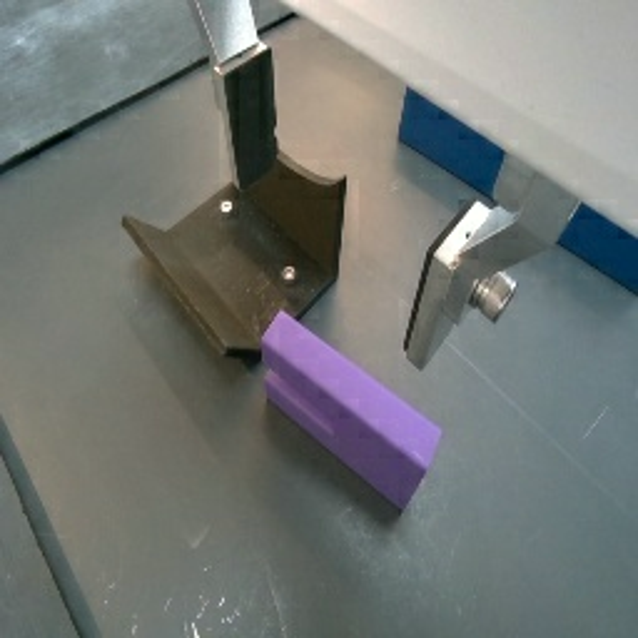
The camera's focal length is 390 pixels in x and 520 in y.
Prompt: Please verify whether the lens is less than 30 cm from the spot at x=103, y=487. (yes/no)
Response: Yes

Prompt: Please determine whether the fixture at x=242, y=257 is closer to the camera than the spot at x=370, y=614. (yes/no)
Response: No

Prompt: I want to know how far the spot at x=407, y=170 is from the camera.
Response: 36.7 cm

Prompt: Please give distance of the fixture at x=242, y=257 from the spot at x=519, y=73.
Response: 25.6 cm

